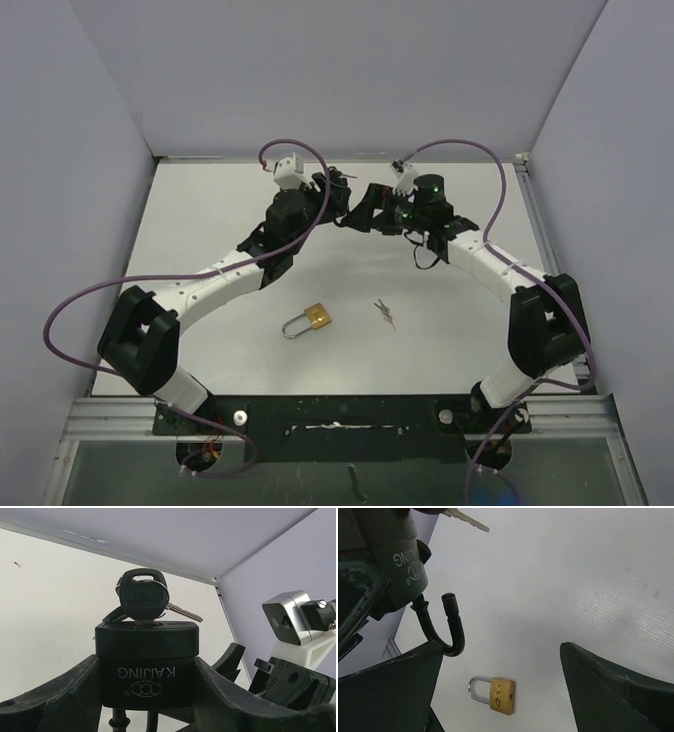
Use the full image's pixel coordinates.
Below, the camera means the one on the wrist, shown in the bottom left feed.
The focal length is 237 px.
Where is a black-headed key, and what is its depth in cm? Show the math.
Location: (142, 594)
Opposite edges: (136, 568), (149, 620)
Size in the image = √((149 - 136)² + (620 - 568)²) = 54 px
True size ≈ 2.9 cm
Distance from the camera = focal length · true size / size in the image = 237 · 2.9 / 54 = 12.7 cm
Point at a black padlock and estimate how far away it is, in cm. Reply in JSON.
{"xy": [147, 661], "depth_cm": 12.3}
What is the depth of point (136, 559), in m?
0.600
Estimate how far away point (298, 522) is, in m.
0.642
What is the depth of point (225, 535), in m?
0.629
